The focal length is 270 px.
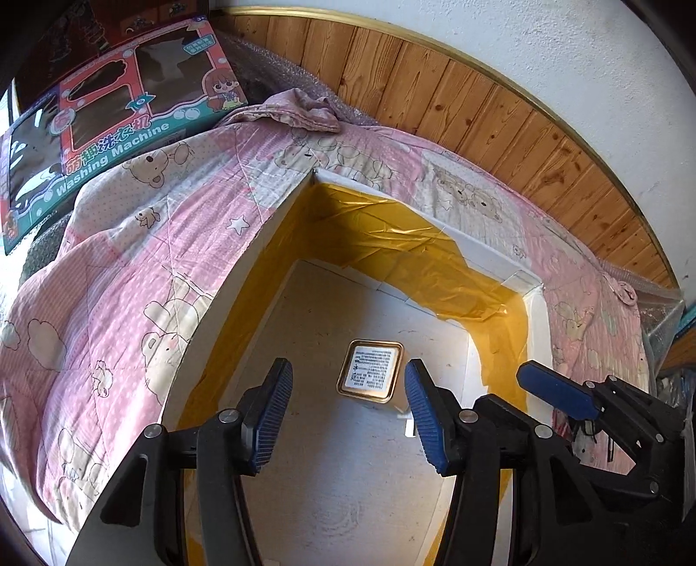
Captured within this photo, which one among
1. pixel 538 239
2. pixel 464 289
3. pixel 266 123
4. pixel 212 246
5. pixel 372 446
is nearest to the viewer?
pixel 372 446

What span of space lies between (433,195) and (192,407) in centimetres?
43.6

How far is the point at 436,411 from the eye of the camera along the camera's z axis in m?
0.081

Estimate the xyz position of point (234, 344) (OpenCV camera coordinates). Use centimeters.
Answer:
(-8.0, 3.5, 17.5)

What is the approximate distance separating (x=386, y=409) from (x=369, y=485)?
0.076 meters

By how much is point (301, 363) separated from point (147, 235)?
0.244 meters

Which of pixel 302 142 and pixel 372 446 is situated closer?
pixel 372 446

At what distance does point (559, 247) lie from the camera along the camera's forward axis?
0.480m

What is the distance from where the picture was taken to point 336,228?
9.00 inches

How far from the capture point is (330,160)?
0.388 metres

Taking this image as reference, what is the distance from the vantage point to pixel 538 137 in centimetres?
36.8

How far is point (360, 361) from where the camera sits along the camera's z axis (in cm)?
20.2

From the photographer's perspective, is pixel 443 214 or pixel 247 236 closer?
pixel 247 236

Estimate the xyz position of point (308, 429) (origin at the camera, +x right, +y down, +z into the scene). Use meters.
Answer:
(-0.034, 0.117, 0.209)

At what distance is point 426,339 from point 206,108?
1.505ft

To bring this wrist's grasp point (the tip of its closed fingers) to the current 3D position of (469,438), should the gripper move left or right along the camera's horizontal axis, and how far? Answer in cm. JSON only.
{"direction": "right", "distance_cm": 3.7}

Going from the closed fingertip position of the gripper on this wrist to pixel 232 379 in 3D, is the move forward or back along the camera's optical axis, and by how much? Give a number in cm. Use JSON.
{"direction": "forward", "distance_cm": 6.4}

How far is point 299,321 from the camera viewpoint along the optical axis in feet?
0.830

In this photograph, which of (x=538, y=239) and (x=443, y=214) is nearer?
(x=443, y=214)

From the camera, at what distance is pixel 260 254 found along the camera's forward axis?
0.161 metres

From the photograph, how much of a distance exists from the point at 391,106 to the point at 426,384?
541mm

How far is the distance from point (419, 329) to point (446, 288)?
57 millimetres

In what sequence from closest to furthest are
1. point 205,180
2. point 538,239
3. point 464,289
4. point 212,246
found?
point 464,289 < point 212,246 < point 205,180 < point 538,239

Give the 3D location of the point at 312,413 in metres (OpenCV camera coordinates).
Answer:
(-0.031, 0.104, 0.216)

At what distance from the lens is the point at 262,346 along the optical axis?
9.17 inches

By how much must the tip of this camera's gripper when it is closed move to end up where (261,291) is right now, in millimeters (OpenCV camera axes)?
(-65, -37, 64)

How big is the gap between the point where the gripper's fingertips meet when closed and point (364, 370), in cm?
7.0
